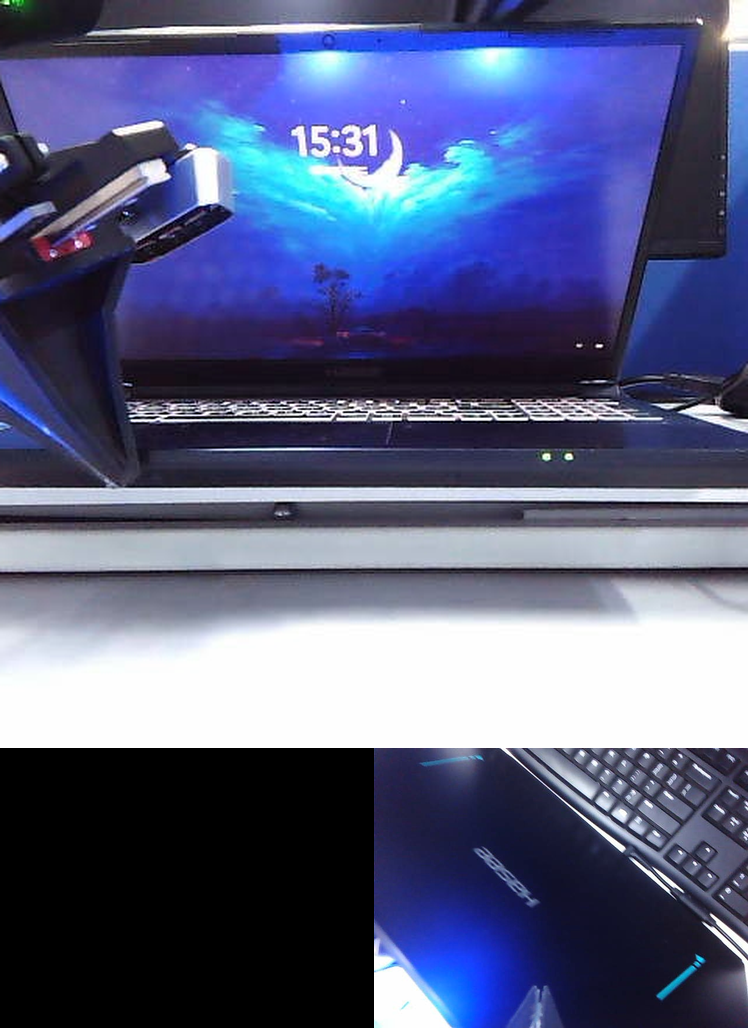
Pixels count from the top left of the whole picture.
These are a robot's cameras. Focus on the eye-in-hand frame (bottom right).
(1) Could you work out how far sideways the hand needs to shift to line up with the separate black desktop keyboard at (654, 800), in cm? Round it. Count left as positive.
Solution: -10
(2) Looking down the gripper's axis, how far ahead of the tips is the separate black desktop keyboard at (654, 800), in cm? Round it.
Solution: 24
